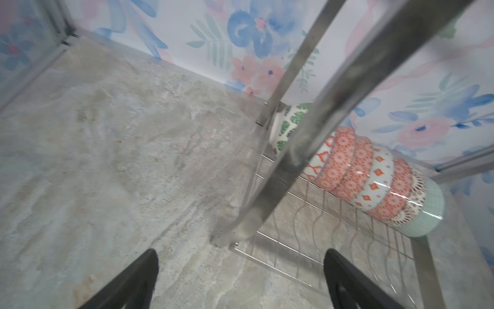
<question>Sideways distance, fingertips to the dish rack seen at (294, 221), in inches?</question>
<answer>Right 4.0 in.</answer>
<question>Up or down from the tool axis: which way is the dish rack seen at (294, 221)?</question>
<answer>Down.</answer>
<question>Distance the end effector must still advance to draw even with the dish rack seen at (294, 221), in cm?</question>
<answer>18.3 cm.</answer>
